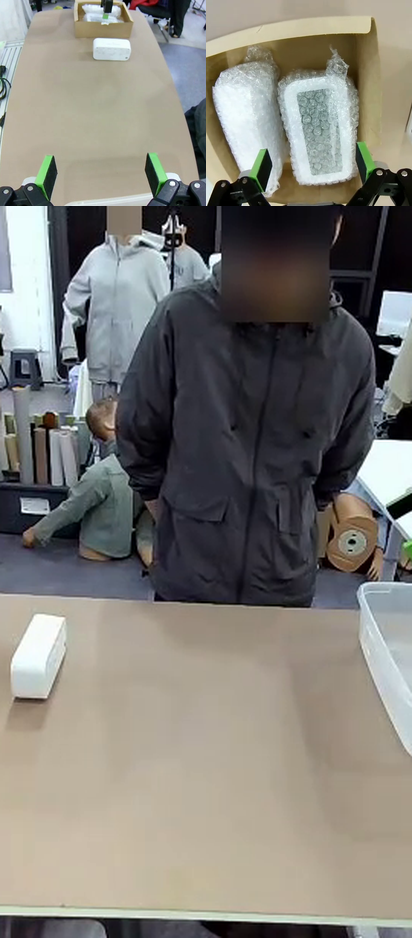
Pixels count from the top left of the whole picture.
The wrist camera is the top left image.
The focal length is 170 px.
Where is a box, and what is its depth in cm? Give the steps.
Pixel: (111, 48)
Edges: (92, 48), (130, 50)
Apparent size = sqrt((130 - 92)^2 + (50 - 48)^2) = 38 px
Actual size: about 13.6 cm
Distance = focal length * actual size / apparent size = 170 * 13.6 / 38 = 60.8 cm
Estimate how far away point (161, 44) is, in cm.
207.7
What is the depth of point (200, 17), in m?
2.785
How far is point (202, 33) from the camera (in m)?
2.471
